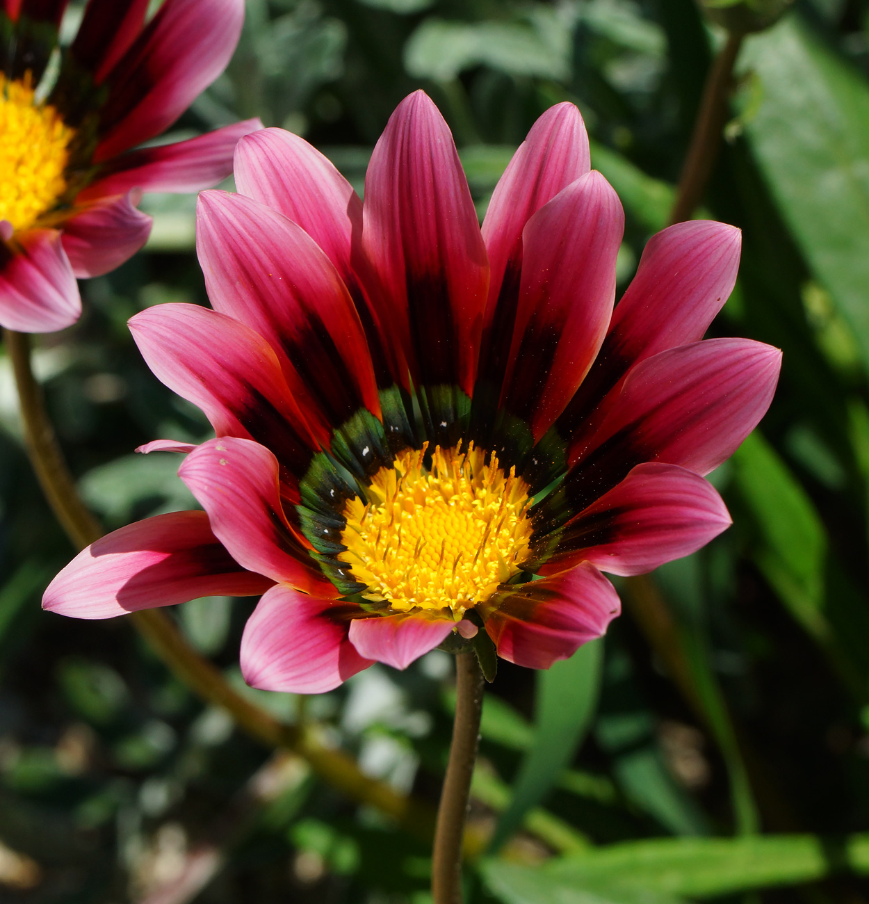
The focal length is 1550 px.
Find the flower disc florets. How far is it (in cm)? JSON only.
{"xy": [437, 530], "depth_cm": 16.6}
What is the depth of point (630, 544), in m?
0.14
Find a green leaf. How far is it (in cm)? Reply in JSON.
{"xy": [555, 731], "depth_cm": 18.6}
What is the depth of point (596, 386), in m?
0.15
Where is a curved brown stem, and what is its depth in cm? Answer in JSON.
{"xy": [708, 131], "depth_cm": 18.2}
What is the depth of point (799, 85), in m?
0.22
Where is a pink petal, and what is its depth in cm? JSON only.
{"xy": [425, 246], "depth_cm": 15.2}
